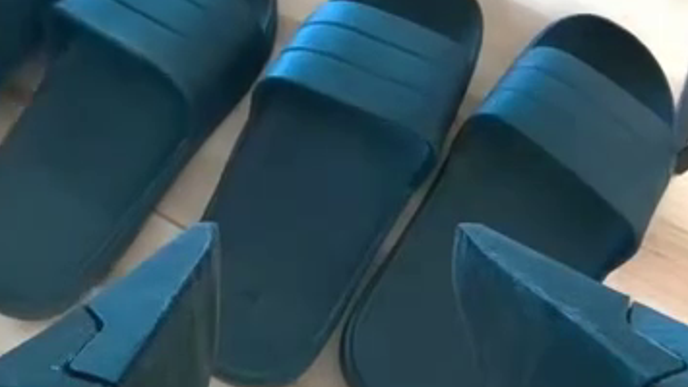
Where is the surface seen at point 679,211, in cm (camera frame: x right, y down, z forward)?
(17.3, 0.9, 34.1)

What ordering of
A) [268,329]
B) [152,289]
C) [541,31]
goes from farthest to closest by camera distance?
[541,31], [268,329], [152,289]

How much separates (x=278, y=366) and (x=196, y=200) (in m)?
0.097

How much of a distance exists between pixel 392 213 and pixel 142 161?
0.121m

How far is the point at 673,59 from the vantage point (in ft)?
1.228

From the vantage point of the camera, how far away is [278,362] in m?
0.273

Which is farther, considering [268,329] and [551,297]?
[268,329]

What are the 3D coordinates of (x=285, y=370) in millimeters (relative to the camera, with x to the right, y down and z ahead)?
(-26, 75, 274)

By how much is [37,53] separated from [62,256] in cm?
12.8

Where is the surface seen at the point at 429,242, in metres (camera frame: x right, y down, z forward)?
(0.038, 0.022, 0.296)

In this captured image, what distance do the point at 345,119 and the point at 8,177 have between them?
0.532 feet

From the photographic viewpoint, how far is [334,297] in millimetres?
284

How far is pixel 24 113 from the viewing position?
296mm

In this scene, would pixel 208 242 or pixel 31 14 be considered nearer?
pixel 208 242

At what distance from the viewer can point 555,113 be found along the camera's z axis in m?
0.290

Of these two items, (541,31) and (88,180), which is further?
(541,31)

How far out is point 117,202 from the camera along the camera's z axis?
0.288 metres

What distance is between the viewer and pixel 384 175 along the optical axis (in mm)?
303

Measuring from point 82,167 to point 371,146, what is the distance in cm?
13.8

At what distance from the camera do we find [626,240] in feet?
0.946

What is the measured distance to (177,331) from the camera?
75mm

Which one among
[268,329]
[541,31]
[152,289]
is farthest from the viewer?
[541,31]

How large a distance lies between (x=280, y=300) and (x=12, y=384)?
0.229 meters
